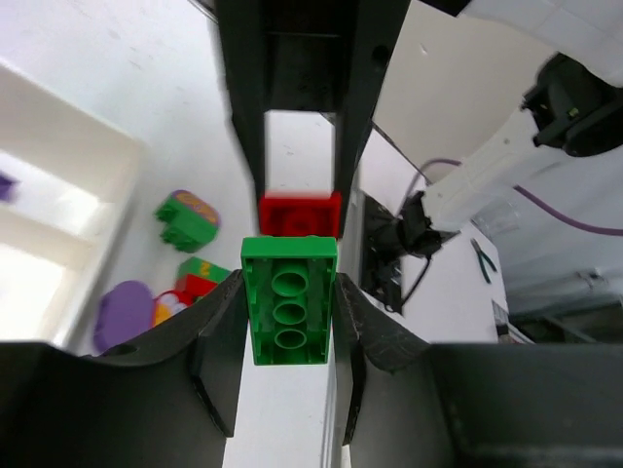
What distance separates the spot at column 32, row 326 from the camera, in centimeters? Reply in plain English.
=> The estimated depth of the spot at column 32, row 326 from the camera is 29.6 centimeters.
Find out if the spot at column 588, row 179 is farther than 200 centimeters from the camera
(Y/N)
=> N
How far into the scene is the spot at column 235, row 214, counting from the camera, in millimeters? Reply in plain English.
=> The distance between the lens and the spot at column 235, row 214 is 487 millimeters.
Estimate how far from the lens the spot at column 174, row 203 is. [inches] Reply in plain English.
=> Measured from the camera, the spot at column 174, row 203 is 15.5 inches away.
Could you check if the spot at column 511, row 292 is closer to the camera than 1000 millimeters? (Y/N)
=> N
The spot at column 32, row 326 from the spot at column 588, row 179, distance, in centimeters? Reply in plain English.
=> A string stretched from the spot at column 32, row 326 to the spot at column 588, row 179 would measure 111.6 centimeters.
